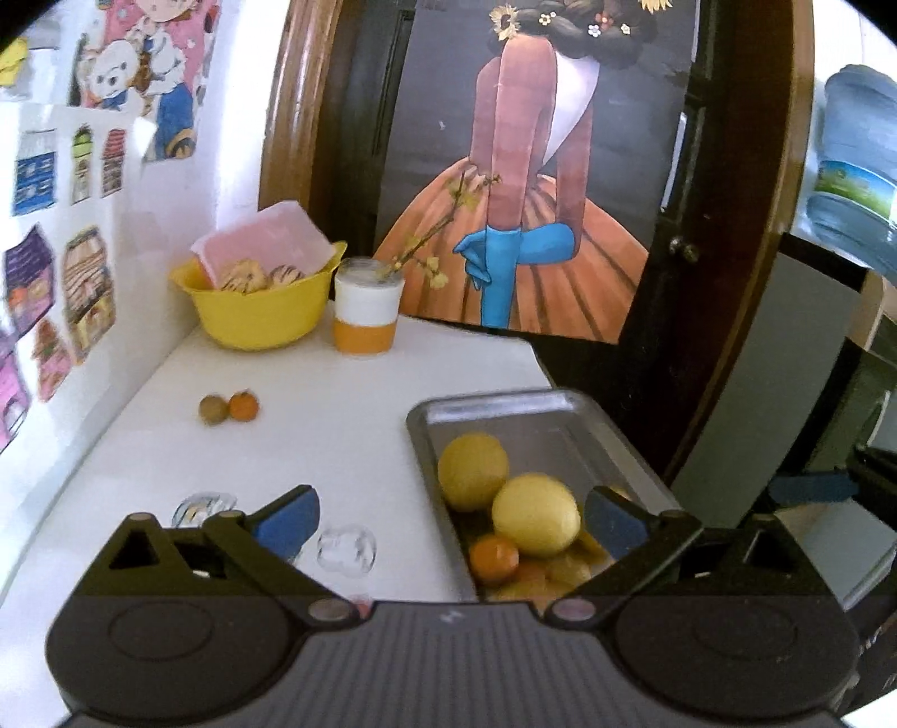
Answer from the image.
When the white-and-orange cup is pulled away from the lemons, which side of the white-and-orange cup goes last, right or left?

right

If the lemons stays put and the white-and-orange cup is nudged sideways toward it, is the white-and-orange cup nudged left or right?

right

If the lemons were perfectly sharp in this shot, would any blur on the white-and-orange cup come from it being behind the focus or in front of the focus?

behind the focus

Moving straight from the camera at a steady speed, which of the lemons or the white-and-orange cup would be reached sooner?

the lemons

